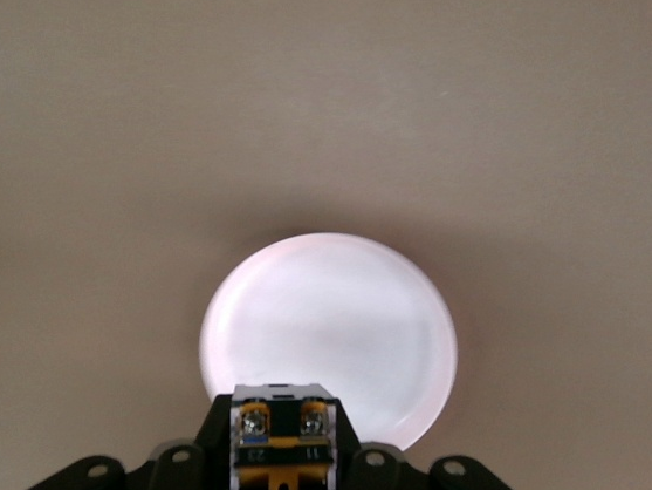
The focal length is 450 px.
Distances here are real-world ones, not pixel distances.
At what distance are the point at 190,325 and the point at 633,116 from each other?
34.7 centimetres

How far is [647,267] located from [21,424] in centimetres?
51.3

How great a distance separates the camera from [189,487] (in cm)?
9.5

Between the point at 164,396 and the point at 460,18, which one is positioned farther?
the point at 164,396

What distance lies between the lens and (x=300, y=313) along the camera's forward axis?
0.337 metres

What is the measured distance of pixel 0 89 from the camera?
0.339 meters

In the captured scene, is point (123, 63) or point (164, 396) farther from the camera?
point (164, 396)

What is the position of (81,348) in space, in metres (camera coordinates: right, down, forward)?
(-0.203, 0.086, 0.365)

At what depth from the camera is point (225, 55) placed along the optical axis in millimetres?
320

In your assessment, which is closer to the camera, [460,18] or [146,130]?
[460,18]

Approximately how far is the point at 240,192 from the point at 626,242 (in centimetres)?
27.3

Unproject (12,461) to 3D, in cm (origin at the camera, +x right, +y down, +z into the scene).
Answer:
(-28.0, 19.3, 38.7)

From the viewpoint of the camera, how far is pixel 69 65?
0.331 metres

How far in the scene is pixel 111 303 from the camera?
357mm

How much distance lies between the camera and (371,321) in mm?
333

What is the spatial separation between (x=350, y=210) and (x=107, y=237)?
0.191m

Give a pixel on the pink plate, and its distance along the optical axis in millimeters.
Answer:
(334, 327), 337 millimeters

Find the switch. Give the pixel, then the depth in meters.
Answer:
[282, 450], 0.117 meters

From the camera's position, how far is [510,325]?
1.085 feet
